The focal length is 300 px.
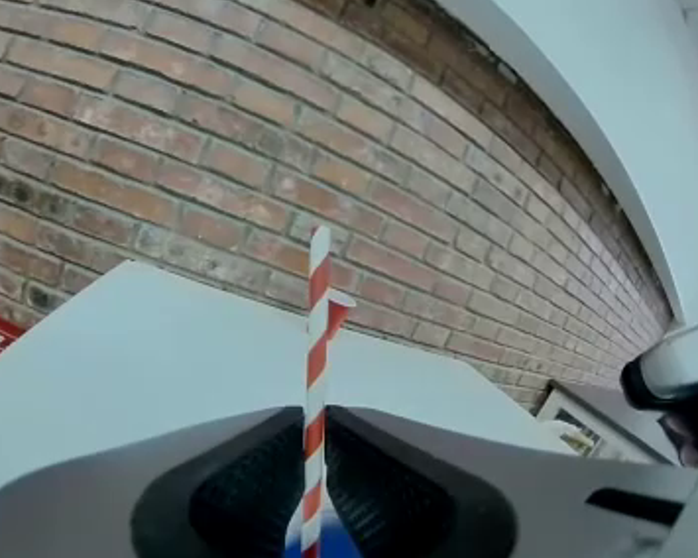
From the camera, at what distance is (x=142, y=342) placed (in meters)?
0.275

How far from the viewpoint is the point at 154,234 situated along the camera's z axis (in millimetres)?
454

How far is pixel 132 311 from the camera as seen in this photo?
0.316 m

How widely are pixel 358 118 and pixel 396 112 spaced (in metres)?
0.086

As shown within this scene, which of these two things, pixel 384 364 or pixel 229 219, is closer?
pixel 229 219

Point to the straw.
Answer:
[319,395]

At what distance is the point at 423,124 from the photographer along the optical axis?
0.583 metres

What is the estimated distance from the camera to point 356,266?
61.9cm

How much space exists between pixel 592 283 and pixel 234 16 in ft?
4.672

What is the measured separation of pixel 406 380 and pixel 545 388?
3.179ft

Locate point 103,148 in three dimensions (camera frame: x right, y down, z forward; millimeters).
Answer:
(-411, -220, 379)

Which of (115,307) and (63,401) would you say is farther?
(115,307)

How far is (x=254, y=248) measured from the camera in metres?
0.528

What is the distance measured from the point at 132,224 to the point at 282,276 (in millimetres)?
290

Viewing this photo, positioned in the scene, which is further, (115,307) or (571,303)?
(571,303)

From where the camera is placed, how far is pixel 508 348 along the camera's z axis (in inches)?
35.66

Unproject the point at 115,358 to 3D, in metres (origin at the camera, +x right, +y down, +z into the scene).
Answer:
(-0.220, 0.079, 0.231)

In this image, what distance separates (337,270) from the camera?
604mm
